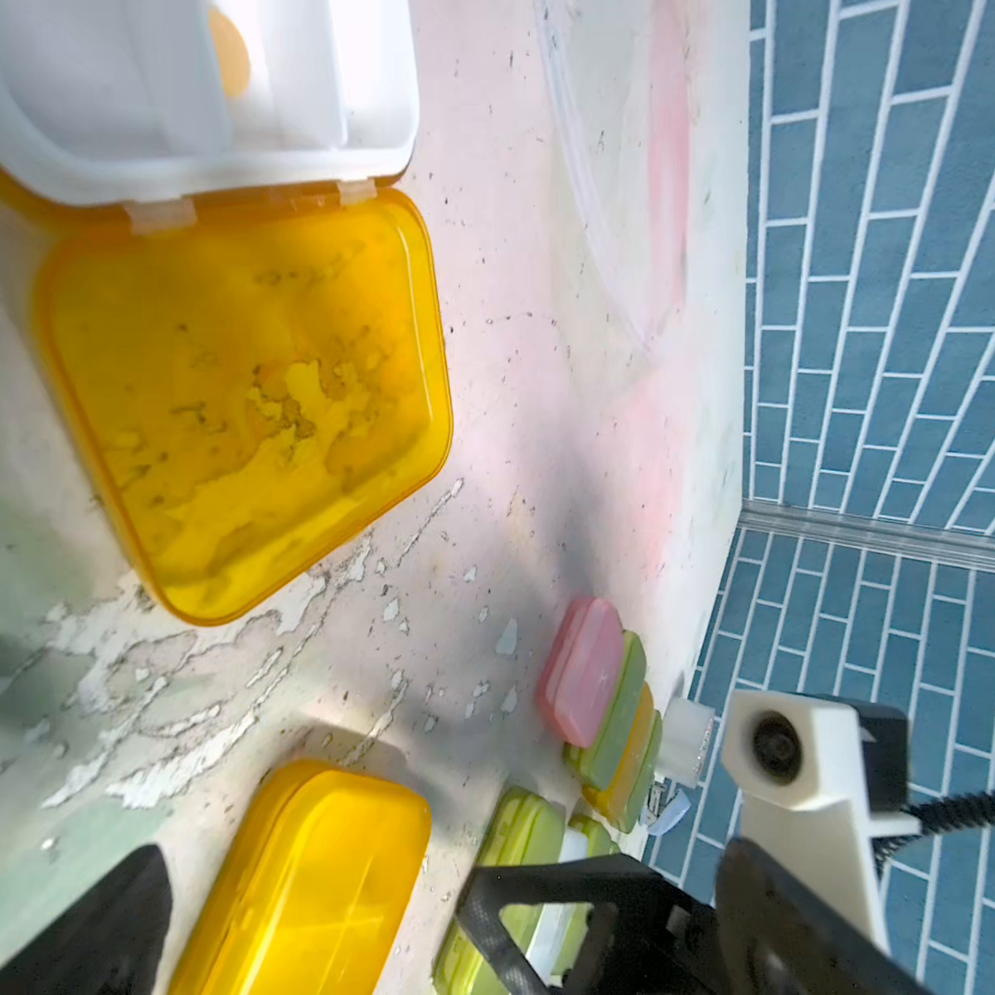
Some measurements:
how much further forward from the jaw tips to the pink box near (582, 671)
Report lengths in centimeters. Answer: 17.9
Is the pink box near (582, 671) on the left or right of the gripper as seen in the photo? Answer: right
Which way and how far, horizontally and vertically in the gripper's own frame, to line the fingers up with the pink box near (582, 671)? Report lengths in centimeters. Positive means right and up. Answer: (7.7, -11.4)
